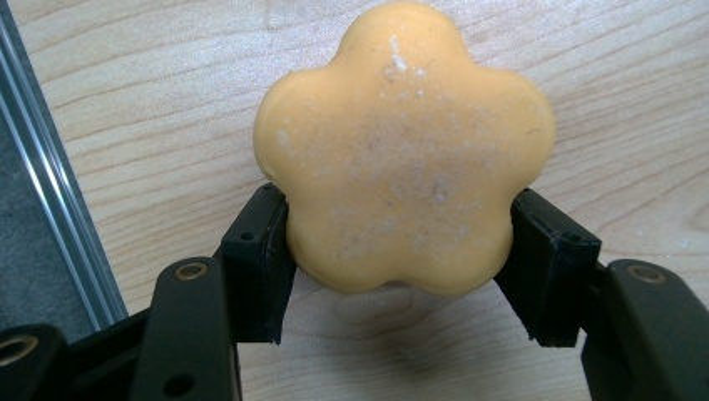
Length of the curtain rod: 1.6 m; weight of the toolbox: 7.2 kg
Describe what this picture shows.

A black two-fingered gripper has its fingers on either side of a scuffed, yellow-orange flower-shaped object above a light wood-grain surface.

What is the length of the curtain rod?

The curtain rod is 1.6 m long.

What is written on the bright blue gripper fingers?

The gripper fingers are black, not bright blue, and no writing is visible on them.

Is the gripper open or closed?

Partly open, around an object

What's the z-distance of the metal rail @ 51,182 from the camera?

78.9 centimetres

